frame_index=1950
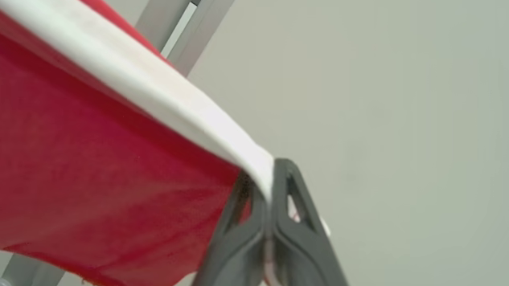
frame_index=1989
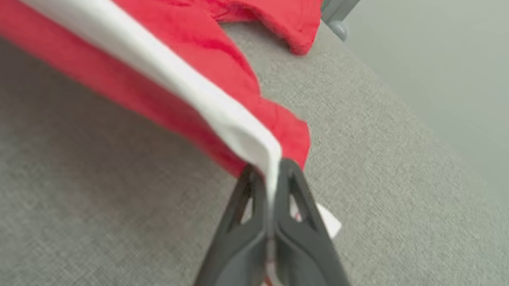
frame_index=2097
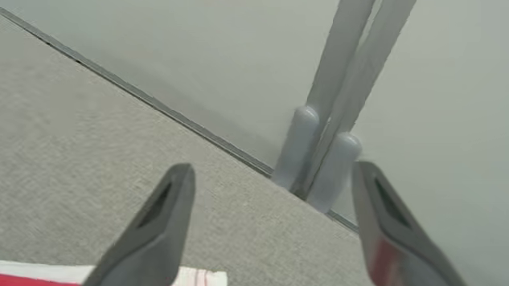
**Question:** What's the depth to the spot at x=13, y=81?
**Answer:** 13.1 in

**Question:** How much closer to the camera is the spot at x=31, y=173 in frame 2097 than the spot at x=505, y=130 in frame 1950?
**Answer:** 6.9 in

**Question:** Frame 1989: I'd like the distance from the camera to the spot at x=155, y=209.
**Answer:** 7.4 in

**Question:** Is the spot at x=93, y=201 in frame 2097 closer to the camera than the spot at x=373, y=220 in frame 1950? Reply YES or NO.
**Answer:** YES

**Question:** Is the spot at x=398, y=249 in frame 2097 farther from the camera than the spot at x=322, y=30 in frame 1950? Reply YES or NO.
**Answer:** NO

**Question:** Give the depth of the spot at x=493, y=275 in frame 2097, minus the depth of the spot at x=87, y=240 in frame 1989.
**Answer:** 14.5 in

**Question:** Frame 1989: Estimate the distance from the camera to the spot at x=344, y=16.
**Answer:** 25.7 in

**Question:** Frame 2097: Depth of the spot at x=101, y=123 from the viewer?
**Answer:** 12.7 in

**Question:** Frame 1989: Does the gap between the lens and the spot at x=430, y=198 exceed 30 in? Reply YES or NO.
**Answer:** NO

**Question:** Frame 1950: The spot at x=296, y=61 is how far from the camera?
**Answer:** 17.7 in

